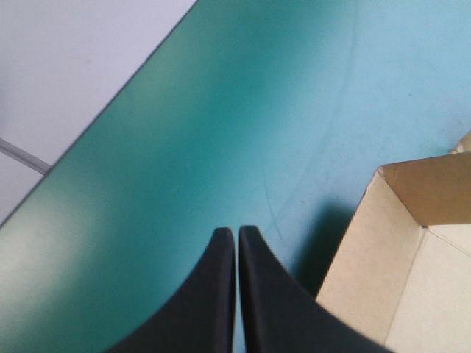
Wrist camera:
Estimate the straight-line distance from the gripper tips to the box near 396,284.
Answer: 0.280 m
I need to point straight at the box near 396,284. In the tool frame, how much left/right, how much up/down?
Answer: right 0.152 m, down 0.159 m
